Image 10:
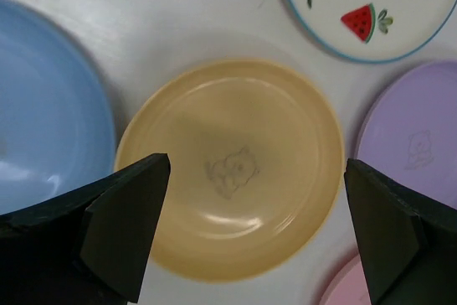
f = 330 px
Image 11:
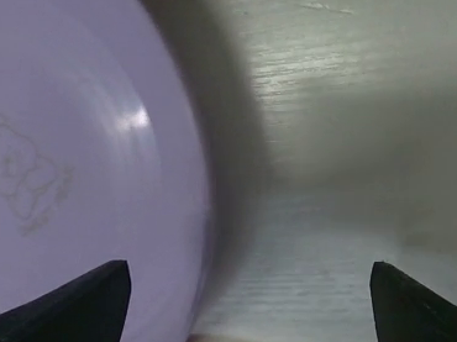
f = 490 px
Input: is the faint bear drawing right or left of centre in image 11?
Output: Left.
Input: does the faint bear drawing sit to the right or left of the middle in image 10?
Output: Right.
